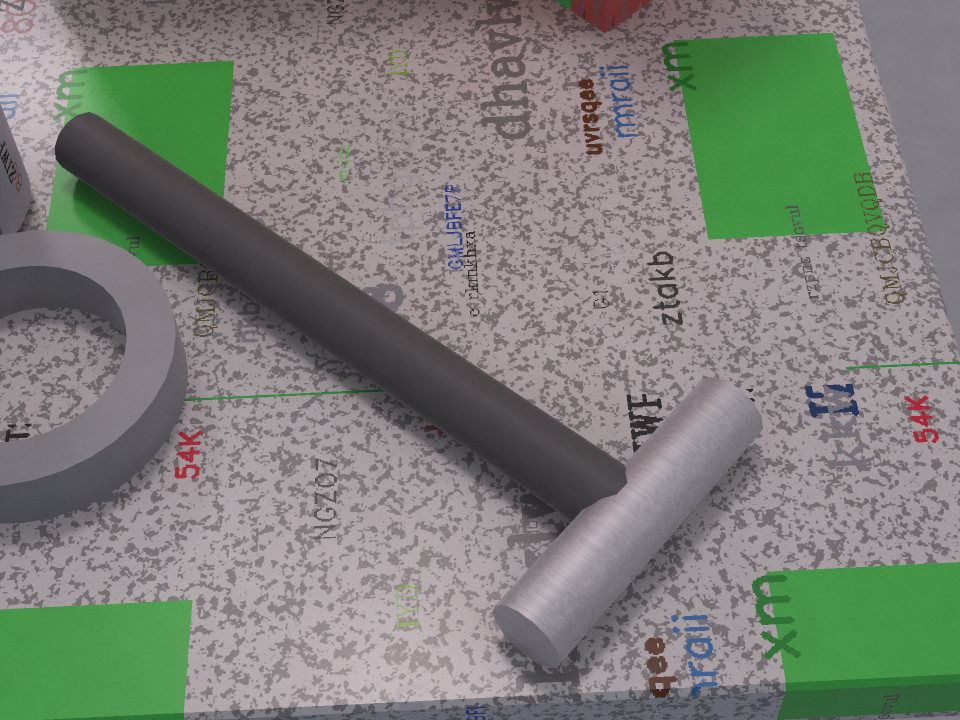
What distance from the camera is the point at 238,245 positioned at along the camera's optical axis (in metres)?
0.55

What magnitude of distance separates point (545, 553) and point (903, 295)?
0.592ft

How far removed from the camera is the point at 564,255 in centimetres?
57.4

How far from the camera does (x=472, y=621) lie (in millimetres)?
484

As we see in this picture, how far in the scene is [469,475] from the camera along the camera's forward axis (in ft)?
1.69

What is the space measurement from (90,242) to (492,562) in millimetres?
190

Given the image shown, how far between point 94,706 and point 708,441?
0.21m

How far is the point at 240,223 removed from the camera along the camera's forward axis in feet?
1.81

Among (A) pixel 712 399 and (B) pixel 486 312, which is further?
(B) pixel 486 312

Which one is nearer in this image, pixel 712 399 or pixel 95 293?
pixel 712 399

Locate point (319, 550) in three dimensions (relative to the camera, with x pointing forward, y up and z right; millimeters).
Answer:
(500, -63, -53)

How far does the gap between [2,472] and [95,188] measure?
138 mm

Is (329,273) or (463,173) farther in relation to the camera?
(463,173)

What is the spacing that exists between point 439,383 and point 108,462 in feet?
0.37

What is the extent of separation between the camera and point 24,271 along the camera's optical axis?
21.54 inches

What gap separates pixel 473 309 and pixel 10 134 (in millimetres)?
187

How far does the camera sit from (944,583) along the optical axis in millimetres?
488

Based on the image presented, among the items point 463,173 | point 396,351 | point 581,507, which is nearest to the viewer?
point 581,507

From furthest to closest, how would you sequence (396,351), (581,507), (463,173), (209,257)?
1. (463,173)
2. (209,257)
3. (396,351)
4. (581,507)

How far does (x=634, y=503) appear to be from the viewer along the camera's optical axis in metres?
0.48

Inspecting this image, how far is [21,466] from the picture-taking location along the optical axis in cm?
49.4

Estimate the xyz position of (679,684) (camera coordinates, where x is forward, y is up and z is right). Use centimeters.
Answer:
(47.0, -10.1, 6.2)

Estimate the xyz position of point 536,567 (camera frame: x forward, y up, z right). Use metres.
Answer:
(0.469, -0.064, 0.018)
